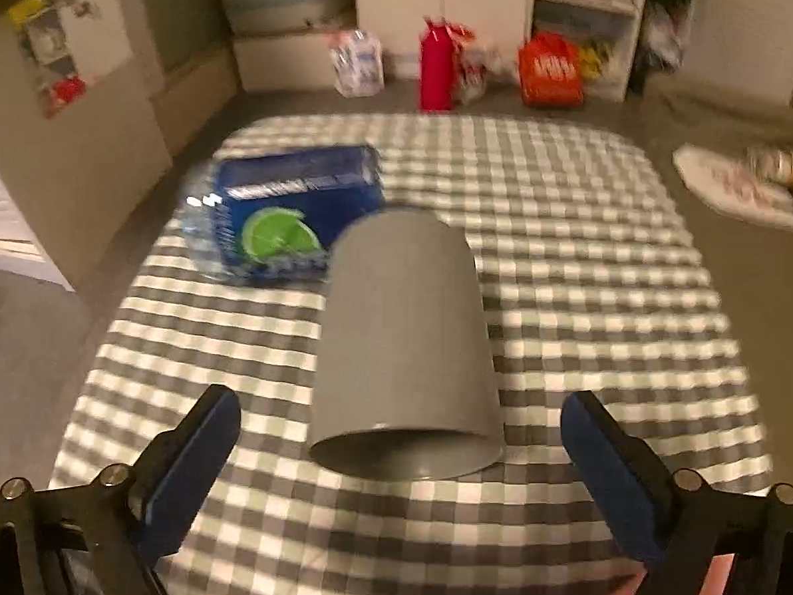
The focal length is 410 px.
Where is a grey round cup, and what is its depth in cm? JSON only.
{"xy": [404, 402], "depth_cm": 11.7}
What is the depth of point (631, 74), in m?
1.573
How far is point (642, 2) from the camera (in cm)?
124.2
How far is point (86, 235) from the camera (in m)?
0.929
